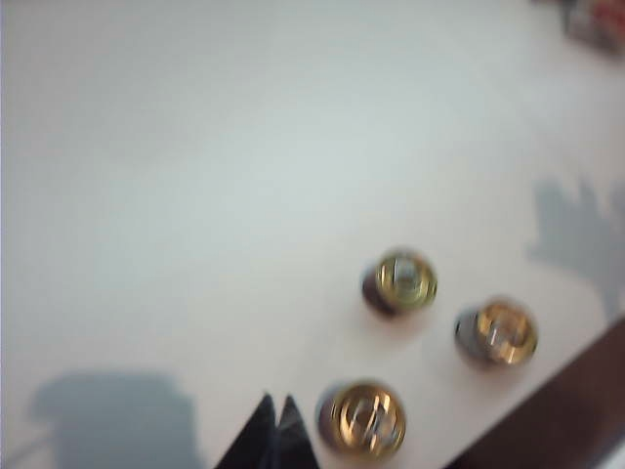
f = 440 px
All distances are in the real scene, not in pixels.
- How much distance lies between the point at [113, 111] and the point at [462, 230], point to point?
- 36.0 cm.
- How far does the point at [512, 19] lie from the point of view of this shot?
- 68.2 cm.
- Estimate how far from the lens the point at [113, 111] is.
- 41.7 cm.
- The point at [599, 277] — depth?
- 47.6 cm.
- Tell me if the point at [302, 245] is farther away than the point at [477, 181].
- No.
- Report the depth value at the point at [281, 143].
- 45.2 cm.
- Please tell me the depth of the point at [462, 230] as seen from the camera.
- 45.9 cm.
